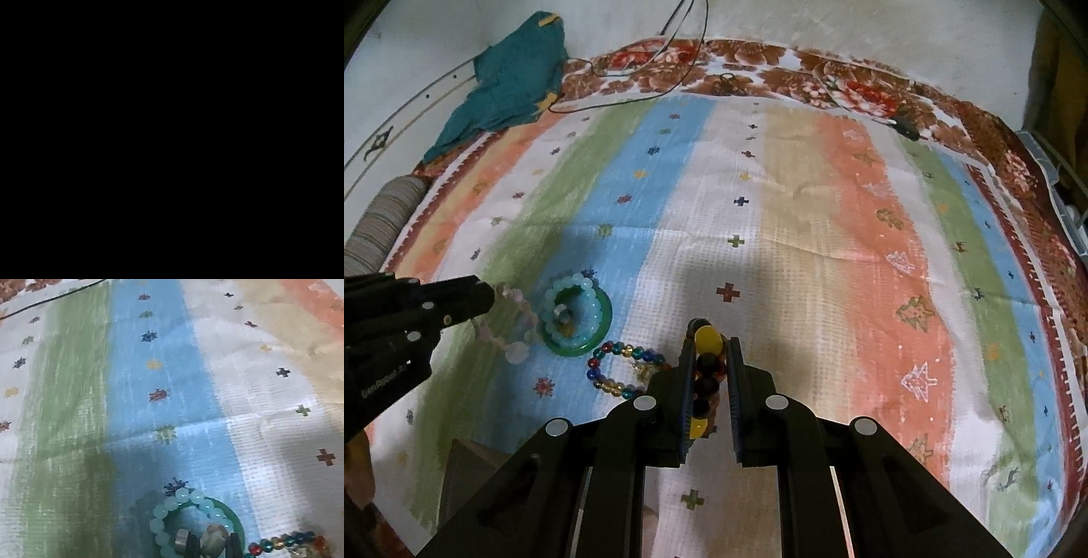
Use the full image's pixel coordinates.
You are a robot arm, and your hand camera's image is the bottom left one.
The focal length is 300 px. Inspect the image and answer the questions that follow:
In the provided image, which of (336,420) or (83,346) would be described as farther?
(83,346)

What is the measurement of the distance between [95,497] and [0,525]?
97 millimetres

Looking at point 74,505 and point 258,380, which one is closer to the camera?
point 74,505

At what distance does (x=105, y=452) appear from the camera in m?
0.280

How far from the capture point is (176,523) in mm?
229

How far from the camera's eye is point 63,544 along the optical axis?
0.219 meters

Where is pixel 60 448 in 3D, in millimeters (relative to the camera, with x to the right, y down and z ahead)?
(-112, 26, 286)

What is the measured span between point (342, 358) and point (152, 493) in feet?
0.991

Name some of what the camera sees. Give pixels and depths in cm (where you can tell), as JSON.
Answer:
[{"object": "striped cloth", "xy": [158, 369], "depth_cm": 34.9}, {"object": "aqua bead bracelet", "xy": [178, 504]}]

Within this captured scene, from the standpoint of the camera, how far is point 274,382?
32.0 centimetres

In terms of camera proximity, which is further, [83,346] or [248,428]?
[83,346]

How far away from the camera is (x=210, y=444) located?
27.4 cm

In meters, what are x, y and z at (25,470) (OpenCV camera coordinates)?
(-0.146, 0.045, 0.270)

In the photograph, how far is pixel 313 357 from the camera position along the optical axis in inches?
13.90

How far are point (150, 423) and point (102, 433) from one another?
0.162 ft

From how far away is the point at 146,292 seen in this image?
48.7cm

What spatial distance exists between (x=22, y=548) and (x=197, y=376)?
249mm

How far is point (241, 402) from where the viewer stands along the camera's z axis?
0.304m
